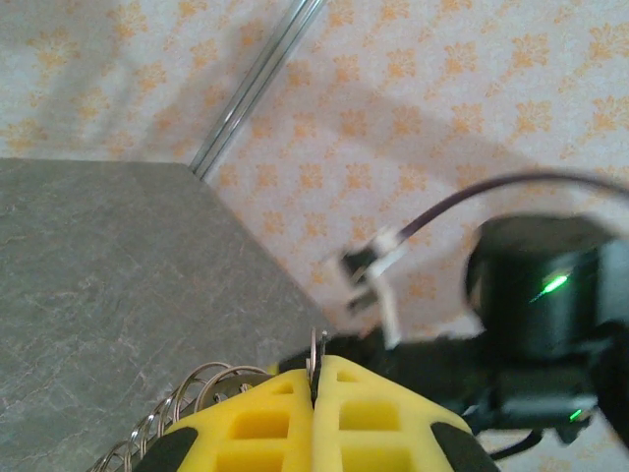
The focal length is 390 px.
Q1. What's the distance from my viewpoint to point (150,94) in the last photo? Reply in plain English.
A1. Along the camera's viewing axis, point (150,94) in the last photo is 60.2 cm out.

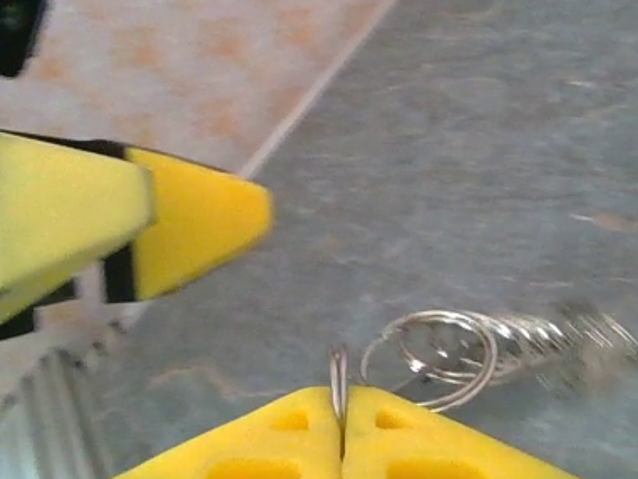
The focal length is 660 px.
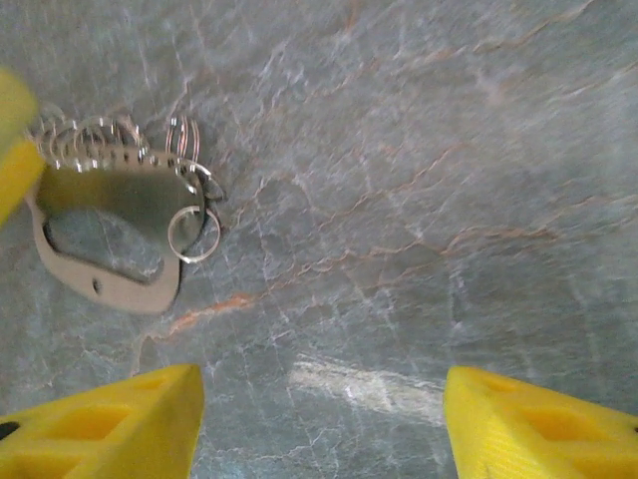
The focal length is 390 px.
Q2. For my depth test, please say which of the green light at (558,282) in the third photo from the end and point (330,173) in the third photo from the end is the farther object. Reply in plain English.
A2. As for the green light at (558,282) in the third photo from the end and point (330,173) in the third photo from the end, the farther away is point (330,173) in the third photo from the end.

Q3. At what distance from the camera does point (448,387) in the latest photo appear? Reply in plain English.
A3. The distance from the camera to point (448,387) in the latest photo is 9.0 cm.

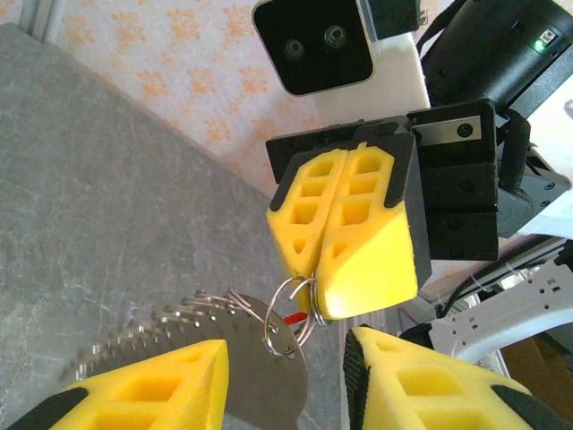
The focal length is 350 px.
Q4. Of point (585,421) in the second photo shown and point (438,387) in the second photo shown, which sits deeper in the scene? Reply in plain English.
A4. Depth comparison of point (585,421) in the second photo shown and point (438,387) in the second photo shown: the farther is point (438,387) in the second photo shown.

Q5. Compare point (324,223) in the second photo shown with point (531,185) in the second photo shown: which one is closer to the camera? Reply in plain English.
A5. Between point (531,185) in the second photo shown and point (324,223) in the second photo shown, the nearer to the camera turns out to be point (531,185) in the second photo shown.

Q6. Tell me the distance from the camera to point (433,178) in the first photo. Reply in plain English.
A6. The picture puts point (433,178) in the first photo at a depth of 64.4 cm.

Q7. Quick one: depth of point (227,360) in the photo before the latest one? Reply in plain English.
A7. Point (227,360) in the photo before the latest one is at a depth of 16.9 cm.

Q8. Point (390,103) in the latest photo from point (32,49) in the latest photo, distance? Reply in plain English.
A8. Taking depth into account, point (390,103) in the latest photo and point (32,49) in the latest photo are 63.1 cm apart.

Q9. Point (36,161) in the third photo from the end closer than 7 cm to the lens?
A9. no

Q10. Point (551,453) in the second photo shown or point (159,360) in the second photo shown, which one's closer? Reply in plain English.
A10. Of point (159,360) in the second photo shown and point (551,453) in the second photo shown, nearest the camera position is point (551,453) in the second photo shown.

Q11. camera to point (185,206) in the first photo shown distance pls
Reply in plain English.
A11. The depth at point (185,206) in the first photo shown is 68.2 cm.

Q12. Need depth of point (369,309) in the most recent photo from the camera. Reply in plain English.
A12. The estimated depth of point (369,309) in the most recent photo from the camera is 11.1 cm.

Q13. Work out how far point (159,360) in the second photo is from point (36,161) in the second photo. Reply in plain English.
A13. The straight-line distance between point (159,360) in the second photo and point (36,161) in the second photo is 52.3 cm.

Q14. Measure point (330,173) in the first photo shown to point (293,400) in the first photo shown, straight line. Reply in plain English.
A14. The straight-line distance between point (330,173) in the first photo shown and point (293,400) in the first photo shown is 66.4 cm.

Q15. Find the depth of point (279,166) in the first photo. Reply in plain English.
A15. The z-distance from the camera to point (279,166) in the first photo is 76.3 cm.

